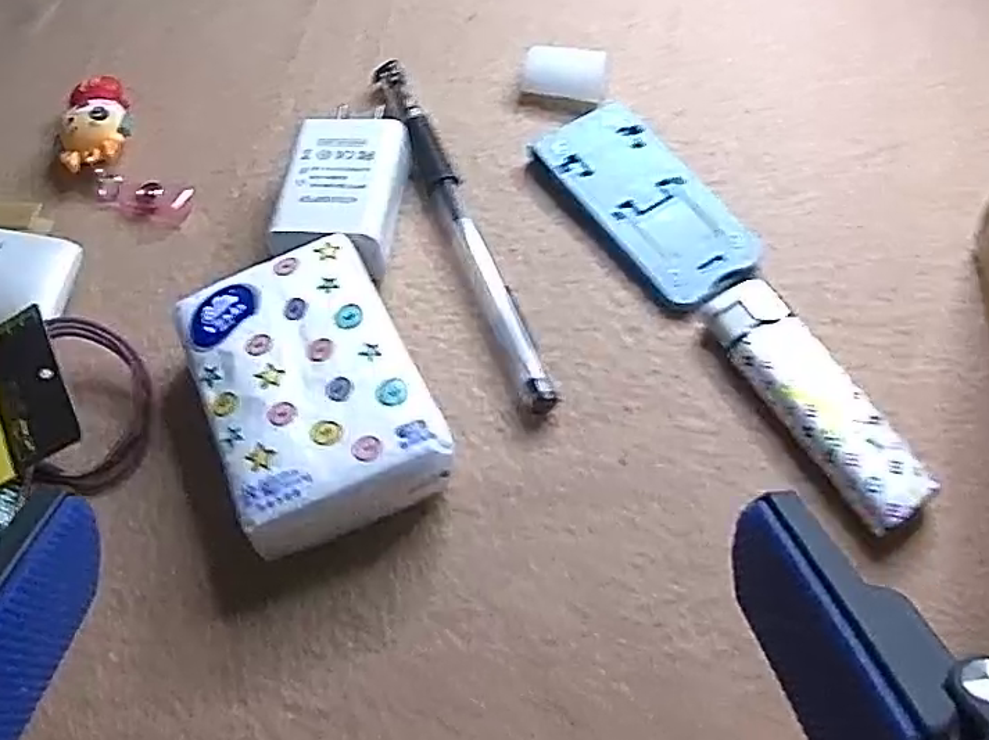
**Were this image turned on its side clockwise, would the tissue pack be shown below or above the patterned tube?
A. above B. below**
A.

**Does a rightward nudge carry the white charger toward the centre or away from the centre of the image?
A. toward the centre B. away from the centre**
A.

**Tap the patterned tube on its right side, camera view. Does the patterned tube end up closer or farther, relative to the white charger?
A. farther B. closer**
B.

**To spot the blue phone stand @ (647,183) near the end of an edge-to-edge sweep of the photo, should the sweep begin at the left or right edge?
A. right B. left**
B.

